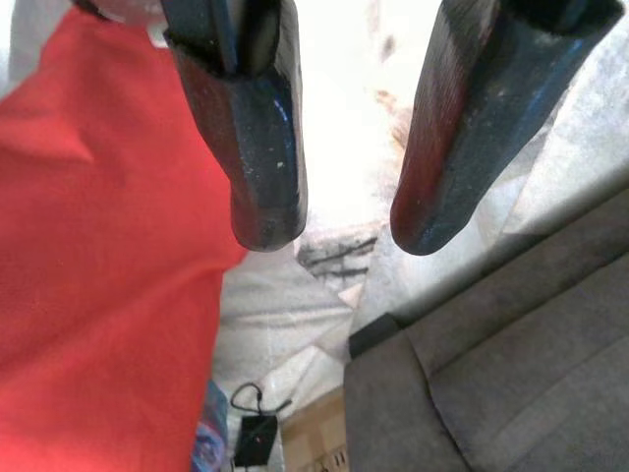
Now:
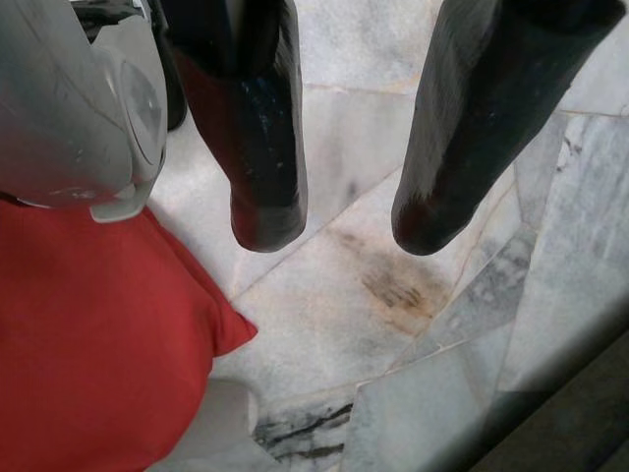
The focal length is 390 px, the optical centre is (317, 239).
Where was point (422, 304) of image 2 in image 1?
hidden
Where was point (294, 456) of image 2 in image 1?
[328, 275]
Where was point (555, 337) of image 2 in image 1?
[566, 189]
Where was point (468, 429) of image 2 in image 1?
[472, 261]
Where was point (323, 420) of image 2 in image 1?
[352, 249]
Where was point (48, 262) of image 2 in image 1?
[142, 120]
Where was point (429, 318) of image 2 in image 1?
hidden
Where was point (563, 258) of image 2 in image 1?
[591, 114]
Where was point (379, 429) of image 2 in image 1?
[398, 258]
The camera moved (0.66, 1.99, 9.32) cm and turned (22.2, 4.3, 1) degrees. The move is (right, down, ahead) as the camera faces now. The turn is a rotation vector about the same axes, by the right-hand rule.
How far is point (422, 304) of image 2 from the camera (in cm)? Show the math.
In image 1: hidden, so can't triangulate
Depth ≈ 65.3 cm
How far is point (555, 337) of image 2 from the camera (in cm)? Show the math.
In image 1: (566, 189)
Lens distortion: small
With the camera's turn undone = (566, 189) rotated by (-22.2, -4.3, -1) degrees = (532, 338)
Disparity in x = 532 - 555 = -23 px
Pixels from centre = 532 - 317 = 215 px
Depth = (focal length × move right - pixels from centre × move ahead) / disparity = (390 × 0.66 - 215 × 9.32) / (-23) = (257.4 - 2003.8) / (-23) = -1746.4 / (-23) = 75.9 cm
